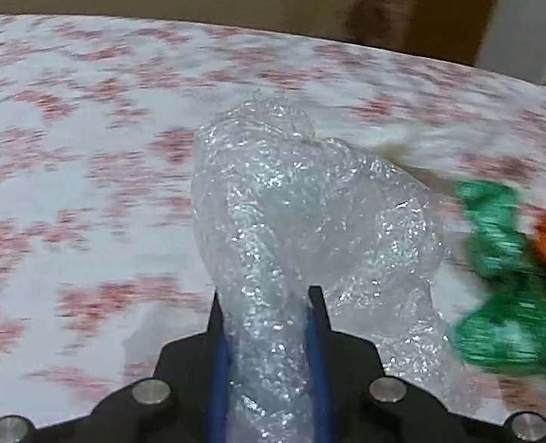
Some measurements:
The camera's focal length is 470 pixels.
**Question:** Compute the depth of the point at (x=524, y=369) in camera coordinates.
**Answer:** 20.6 centimetres

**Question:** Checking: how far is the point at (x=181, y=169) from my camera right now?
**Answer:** 28.7 centimetres

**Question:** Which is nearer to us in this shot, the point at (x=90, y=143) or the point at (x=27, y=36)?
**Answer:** The point at (x=90, y=143)

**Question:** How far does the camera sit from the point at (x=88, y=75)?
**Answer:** 35.9 centimetres

